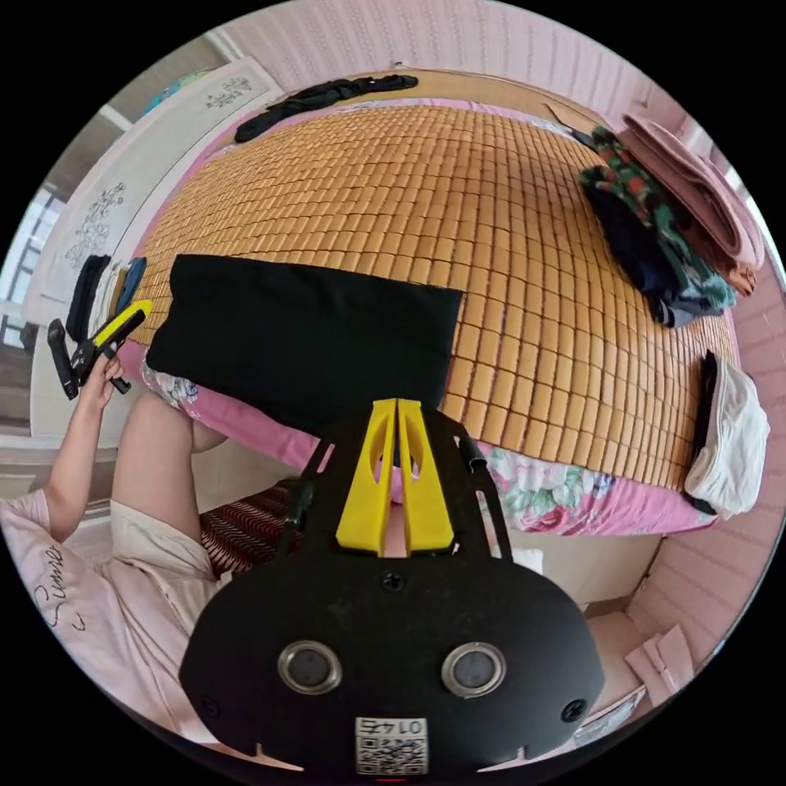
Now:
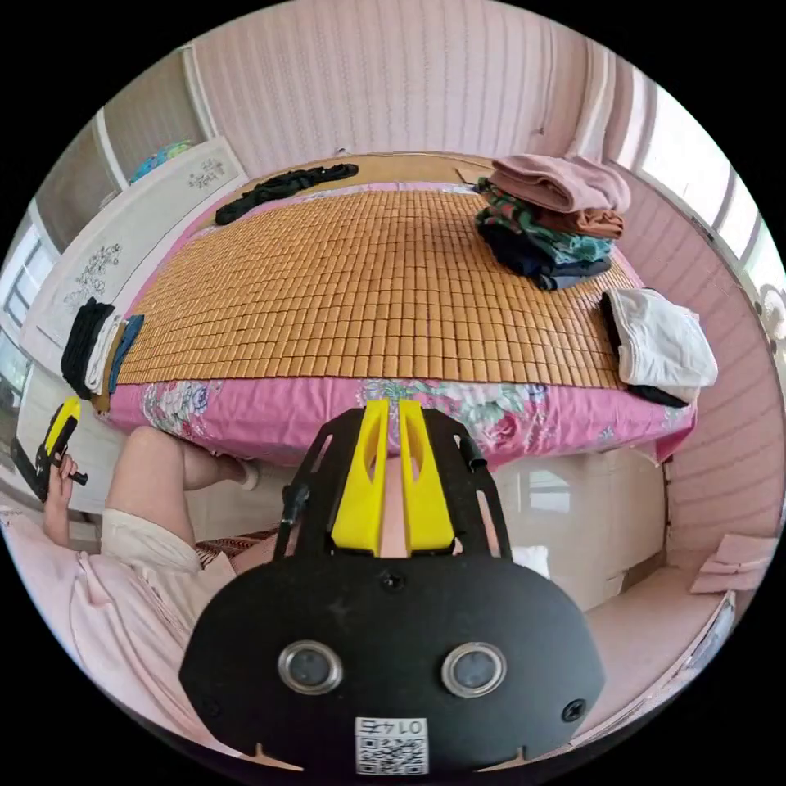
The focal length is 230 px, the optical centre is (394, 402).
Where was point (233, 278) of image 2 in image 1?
[236, 213]
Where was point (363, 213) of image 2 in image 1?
[421, 130]
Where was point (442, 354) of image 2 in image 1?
[509, 403]
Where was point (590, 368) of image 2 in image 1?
[666, 461]
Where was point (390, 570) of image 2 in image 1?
on the gripper
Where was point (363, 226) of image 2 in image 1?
[419, 147]
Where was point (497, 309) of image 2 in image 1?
[600, 339]
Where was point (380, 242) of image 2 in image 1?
[442, 174]
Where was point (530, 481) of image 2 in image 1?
hidden
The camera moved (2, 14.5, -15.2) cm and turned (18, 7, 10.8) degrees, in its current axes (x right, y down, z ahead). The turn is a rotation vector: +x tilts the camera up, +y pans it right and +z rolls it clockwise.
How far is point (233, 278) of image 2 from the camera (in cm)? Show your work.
Match in image 1: (236, 213)
Lens distortion: too large to triangulate
Depth by eye ≈ 54.9 cm
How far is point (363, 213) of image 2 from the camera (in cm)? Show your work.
Match in image 1: (421, 130)
Lens distortion: too large to triangulate
Depth by eye ≈ 64.3 cm
